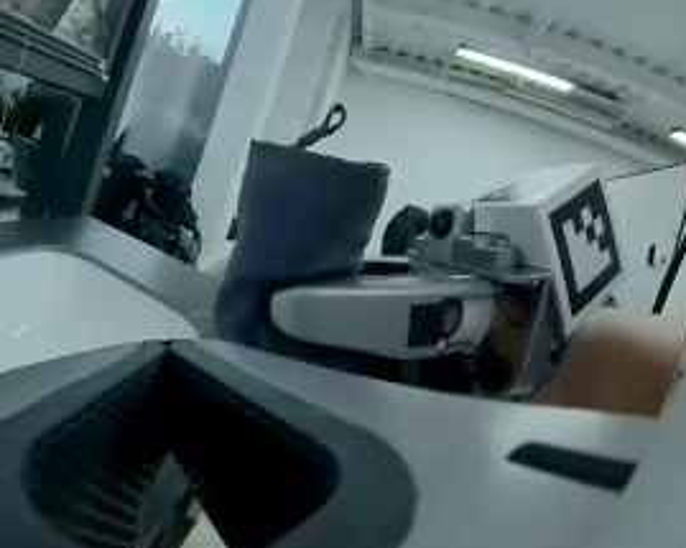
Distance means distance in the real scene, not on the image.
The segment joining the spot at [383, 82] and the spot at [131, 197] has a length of 365 centimeters.
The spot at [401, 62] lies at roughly 421 centimeters from the camera.
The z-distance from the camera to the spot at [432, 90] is 433 centimeters.
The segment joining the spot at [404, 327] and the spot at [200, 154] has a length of 192 centimeters.
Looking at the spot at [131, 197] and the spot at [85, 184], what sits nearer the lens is the spot at [85, 184].
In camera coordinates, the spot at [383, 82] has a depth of 431 centimeters.
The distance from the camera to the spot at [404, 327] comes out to 18 centimeters.
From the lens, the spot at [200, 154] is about 185 centimeters away.
